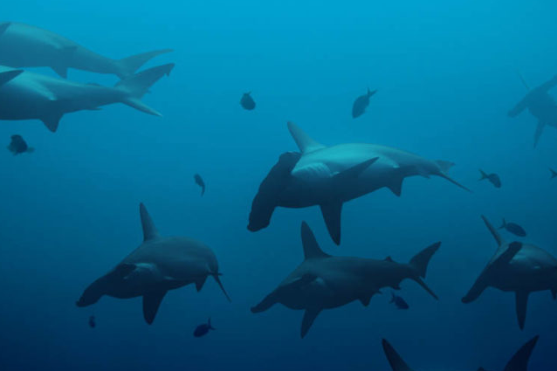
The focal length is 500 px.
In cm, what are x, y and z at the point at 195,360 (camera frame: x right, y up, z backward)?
(-282, -609, -1815)

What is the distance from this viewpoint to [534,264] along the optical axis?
5163 mm

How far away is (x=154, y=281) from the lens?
490 centimetres

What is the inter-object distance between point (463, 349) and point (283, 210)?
31.9 feet

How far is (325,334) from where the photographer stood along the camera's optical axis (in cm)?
1878

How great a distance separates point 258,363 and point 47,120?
14576 millimetres

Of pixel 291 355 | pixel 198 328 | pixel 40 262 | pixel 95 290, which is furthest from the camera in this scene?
pixel 40 262

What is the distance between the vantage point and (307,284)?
504cm

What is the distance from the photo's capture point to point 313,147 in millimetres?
5148

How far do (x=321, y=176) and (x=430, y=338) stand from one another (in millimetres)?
17651

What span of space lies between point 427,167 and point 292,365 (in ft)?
47.6

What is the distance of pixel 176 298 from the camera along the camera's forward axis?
69.6 ft

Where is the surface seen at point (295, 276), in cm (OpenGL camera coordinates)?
(19, -94, -522)

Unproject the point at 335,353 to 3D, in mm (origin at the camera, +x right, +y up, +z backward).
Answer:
(2149, -6143, -18453)

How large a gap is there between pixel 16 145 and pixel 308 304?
17.7 feet

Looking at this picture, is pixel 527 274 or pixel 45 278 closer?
pixel 527 274

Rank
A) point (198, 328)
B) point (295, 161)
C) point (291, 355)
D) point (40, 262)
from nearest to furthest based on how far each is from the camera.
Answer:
1. point (295, 161)
2. point (198, 328)
3. point (291, 355)
4. point (40, 262)

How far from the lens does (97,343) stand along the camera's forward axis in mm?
18452

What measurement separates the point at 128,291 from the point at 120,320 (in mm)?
15372

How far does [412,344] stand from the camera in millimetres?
19362

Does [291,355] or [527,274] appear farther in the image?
[291,355]

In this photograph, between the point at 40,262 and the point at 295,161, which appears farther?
the point at 40,262

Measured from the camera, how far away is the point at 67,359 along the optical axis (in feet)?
58.3
